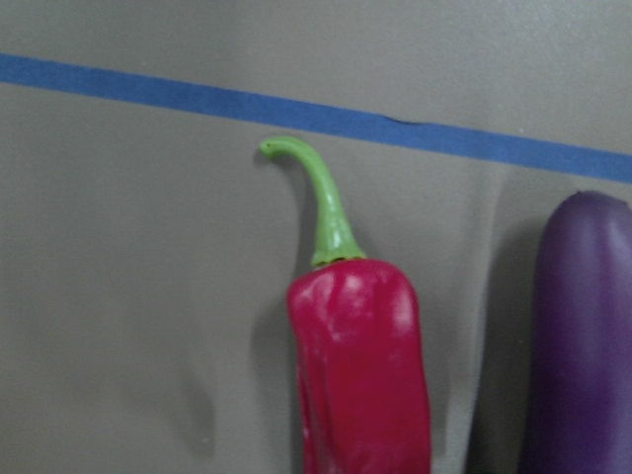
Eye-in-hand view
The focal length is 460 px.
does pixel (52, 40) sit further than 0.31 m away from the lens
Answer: no
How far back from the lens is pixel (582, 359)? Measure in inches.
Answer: 5.2 in
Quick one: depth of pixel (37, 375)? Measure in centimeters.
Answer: 16.5 cm
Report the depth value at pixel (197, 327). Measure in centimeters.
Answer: 16.4 cm
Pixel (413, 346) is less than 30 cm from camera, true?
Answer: yes
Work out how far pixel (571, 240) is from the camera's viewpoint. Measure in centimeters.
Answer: 13.7 cm
